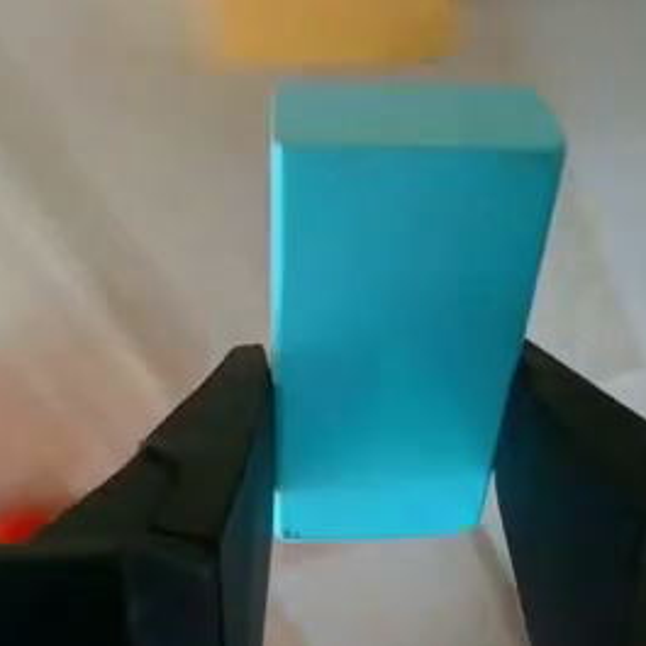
The teal block has a width of 28 millimeters.
Looking through the camera, the teal block is about 77 millimeters away.
